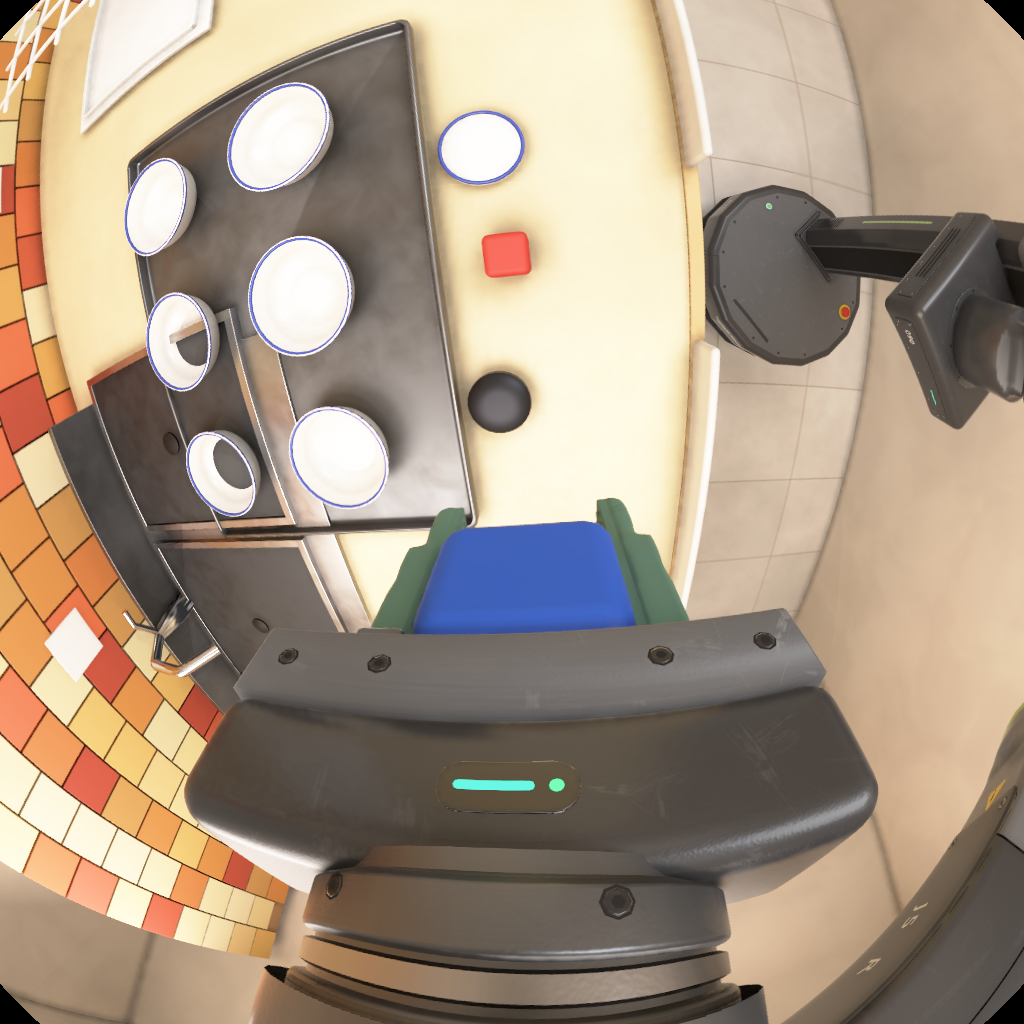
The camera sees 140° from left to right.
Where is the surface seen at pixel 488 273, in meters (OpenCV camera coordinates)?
(-0.025, -0.256, 0.401)

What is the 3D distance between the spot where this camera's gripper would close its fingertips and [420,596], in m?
0.07

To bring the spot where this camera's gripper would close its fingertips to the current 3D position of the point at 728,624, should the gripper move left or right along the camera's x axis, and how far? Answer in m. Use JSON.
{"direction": "right", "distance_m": 0.034}

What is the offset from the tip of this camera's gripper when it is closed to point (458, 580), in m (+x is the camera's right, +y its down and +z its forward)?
(-0.020, 0.011, -0.068)

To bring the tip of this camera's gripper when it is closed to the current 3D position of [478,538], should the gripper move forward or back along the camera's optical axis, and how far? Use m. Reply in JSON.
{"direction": "back", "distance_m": 0.051}

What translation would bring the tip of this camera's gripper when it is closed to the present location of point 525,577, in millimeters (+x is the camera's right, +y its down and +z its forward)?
(-5, 10, -70)

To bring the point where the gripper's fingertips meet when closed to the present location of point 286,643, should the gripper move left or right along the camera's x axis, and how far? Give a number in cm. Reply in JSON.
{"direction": "left", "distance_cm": 5.5}

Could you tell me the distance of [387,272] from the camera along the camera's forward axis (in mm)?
439

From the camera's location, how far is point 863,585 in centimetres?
129.6

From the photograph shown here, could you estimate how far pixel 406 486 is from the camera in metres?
0.60

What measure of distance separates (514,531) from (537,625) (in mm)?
37

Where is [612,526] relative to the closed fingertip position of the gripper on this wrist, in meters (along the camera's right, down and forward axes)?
(0.026, 0.000, -0.027)

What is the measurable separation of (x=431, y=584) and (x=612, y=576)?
4.2 centimetres

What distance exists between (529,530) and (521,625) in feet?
0.12

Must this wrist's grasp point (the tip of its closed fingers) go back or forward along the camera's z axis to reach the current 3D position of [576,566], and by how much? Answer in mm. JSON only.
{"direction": "back", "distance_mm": 68}

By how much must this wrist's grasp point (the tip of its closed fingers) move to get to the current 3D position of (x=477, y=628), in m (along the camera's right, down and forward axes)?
(-0.015, 0.018, -0.081)

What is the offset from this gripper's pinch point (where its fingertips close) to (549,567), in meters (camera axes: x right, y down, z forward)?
(0.001, 0.008, -0.067)

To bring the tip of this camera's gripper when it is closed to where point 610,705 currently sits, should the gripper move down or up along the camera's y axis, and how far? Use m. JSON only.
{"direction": "down", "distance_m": 0.025}

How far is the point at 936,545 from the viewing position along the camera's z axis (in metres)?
0.87

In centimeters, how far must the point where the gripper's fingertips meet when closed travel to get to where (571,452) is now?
41.0
